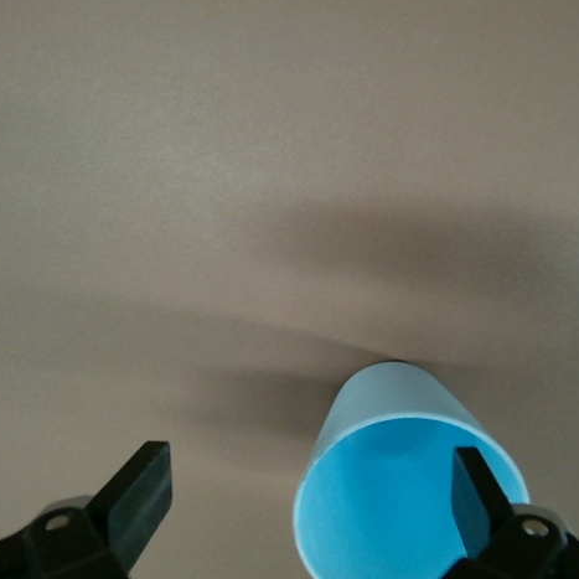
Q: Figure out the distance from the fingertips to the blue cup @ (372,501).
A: The blue cup @ (372,501) is 58mm away.
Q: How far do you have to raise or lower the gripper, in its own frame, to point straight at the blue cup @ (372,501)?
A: Go 35mm down.
